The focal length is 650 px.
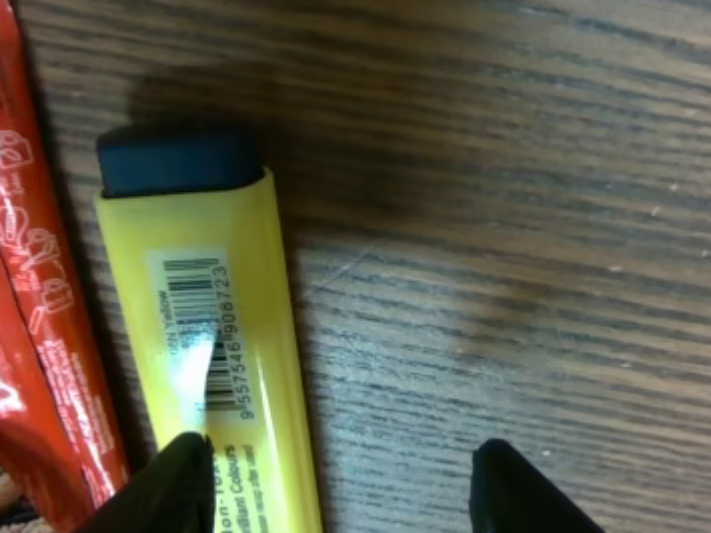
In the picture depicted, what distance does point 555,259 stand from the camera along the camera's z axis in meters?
0.104

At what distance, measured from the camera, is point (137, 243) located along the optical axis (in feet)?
0.302

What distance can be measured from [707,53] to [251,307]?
0.244 ft

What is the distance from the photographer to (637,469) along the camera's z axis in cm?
12.0

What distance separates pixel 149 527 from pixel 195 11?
0.068m

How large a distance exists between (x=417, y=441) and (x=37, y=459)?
2.66 inches

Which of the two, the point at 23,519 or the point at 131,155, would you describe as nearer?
the point at 131,155

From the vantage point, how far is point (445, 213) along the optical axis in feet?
0.335

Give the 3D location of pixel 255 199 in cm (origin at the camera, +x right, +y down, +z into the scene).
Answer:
(-1.4, -1.0, 9.1)

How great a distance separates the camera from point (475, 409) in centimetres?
11.7

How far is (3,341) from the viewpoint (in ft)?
0.345

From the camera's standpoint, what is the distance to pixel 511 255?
10.4 cm

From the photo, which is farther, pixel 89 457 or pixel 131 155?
pixel 89 457

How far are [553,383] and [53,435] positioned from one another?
0.285 feet

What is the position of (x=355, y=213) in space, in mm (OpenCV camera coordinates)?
(0, -8, 103)

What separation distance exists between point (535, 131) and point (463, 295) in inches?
1.14

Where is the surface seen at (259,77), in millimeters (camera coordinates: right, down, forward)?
(-14, -28, 95)

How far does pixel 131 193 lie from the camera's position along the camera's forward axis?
91mm

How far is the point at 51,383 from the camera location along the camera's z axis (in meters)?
0.109

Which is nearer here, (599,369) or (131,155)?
(131,155)

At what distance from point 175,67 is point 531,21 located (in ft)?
0.170
